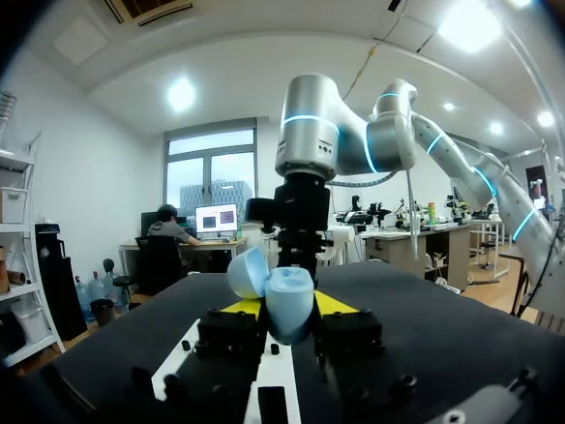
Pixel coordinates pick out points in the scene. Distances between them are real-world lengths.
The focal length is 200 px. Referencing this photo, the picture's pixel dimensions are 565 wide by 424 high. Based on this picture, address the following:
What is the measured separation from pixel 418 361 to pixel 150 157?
3.636 metres

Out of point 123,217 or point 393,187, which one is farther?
point 393,187

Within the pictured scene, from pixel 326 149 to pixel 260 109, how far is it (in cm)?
275.2

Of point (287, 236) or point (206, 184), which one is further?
point (206, 184)

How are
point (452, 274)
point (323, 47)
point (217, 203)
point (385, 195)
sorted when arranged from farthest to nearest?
point (217, 203) > point (385, 195) > point (323, 47) > point (452, 274)

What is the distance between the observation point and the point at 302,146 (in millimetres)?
271

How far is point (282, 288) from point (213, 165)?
3207 mm

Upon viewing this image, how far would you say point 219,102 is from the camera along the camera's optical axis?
90.41 inches

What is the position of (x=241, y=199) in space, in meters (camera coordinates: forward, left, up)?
(2.973, 0.608, 0.180)

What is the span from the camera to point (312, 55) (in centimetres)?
157.8

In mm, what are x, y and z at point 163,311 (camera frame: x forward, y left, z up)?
(330, 245, -201)

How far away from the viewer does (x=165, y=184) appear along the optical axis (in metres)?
2.989

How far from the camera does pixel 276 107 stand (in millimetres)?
2618

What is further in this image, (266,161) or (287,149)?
(266,161)

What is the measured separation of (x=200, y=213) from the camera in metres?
2.448

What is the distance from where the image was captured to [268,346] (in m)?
0.226

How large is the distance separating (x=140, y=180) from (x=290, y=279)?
326.3cm

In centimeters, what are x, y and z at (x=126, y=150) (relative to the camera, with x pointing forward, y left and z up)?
(213.8, 219.5, 87.1)

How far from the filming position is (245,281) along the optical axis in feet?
0.328

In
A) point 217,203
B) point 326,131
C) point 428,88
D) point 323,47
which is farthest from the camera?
point 217,203

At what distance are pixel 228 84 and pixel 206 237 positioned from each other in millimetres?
1875

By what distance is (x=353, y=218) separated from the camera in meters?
1.601

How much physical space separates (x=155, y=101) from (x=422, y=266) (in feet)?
10.758
